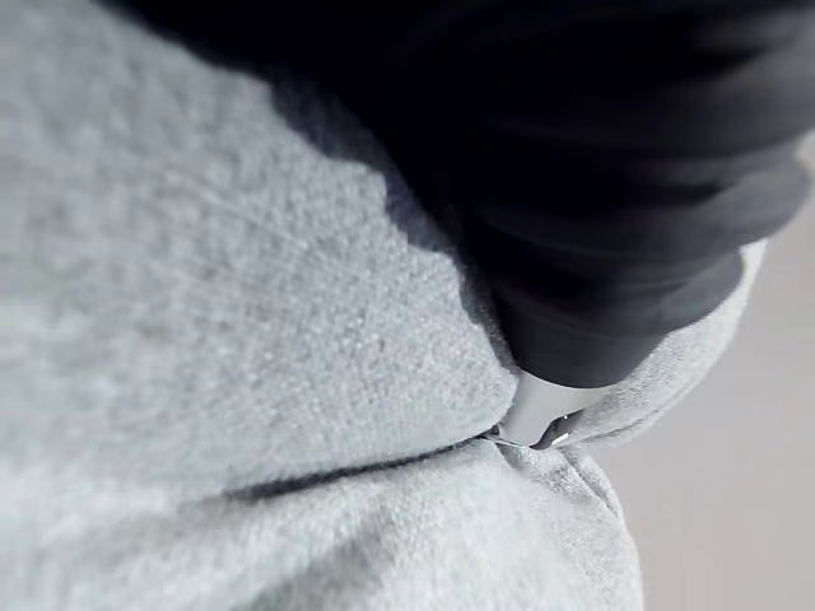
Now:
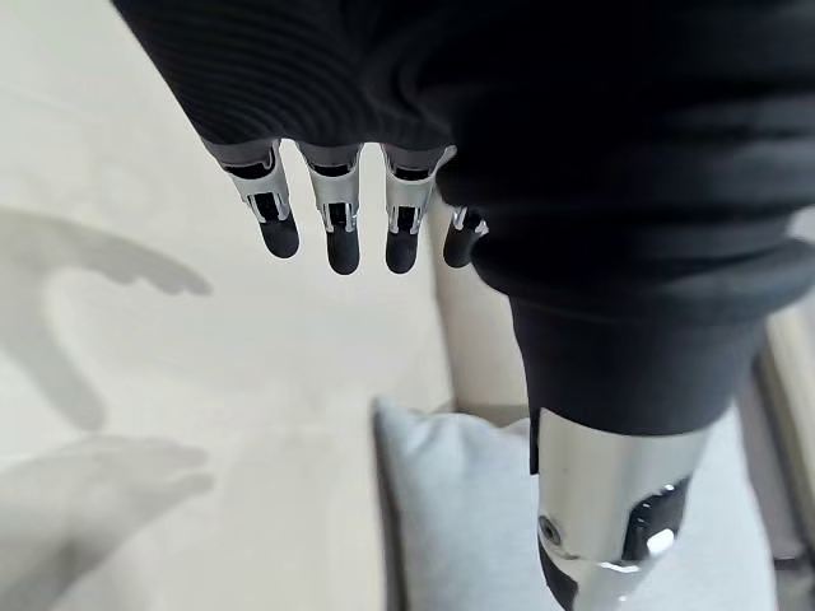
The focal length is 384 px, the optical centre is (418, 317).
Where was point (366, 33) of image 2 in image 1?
on the gripper
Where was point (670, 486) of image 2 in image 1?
on the gripper
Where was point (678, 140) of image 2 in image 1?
on the gripper
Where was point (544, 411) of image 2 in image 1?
on the gripper
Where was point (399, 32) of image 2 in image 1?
on the gripper
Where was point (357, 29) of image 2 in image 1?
on the gripper
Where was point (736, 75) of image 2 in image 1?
on the gripper
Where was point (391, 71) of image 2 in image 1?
on the gripper
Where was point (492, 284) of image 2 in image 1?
on the gripper
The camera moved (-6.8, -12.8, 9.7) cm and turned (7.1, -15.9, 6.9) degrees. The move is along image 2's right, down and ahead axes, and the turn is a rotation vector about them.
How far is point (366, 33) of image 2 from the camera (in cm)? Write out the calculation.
Match in image 1: it moves with the camera, so can't triangulate
Estimated depth ≈ 5.5 cm
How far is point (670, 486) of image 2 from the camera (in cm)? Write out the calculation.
Match in image 1: it moves with the camera, so can't triangulate
Estimated depth ≈ 7.1 cm
